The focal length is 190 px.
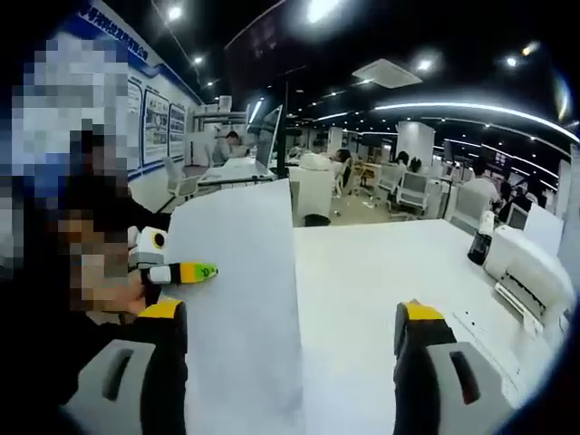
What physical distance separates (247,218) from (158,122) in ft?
10.055

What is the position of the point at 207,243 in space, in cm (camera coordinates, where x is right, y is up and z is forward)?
(-11.6, -3.2, 24.4)

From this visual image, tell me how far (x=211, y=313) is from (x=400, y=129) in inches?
228.83

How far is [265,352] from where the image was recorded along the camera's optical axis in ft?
0.542

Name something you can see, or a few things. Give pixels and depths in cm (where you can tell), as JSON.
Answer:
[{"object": "white printer", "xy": [535, 267]}, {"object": "dark bottle", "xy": [479, 240]}, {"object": "white desk", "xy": [381, 263], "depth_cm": 43.1}]

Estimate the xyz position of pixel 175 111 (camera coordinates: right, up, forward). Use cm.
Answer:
(-215.6, 203.3, 264.4)

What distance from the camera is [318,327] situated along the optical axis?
259 millimetres

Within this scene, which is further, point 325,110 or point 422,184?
point 325,110

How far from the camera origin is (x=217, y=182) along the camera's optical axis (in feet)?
1.911

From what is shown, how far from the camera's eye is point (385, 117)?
4.329 m

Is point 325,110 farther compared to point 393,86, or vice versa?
point 325,110

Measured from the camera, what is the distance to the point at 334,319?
274mm

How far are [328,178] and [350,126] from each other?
3602 millimetres

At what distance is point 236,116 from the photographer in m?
3.953

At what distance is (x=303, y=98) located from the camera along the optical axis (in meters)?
4.158

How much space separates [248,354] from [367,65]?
10.808 feet

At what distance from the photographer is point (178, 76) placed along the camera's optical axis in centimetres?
233.8

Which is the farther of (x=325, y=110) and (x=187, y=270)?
(x=325, y=110)
